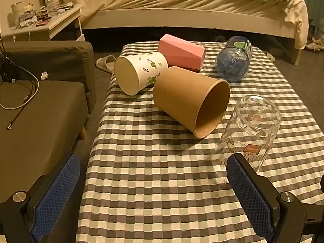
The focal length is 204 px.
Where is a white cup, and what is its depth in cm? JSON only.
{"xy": [138, 73], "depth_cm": 33.5}
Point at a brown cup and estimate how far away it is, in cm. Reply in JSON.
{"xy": [190, 99], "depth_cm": 25.7}
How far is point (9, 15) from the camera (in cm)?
98.5
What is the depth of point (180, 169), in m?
0.256
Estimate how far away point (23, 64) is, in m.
0.789
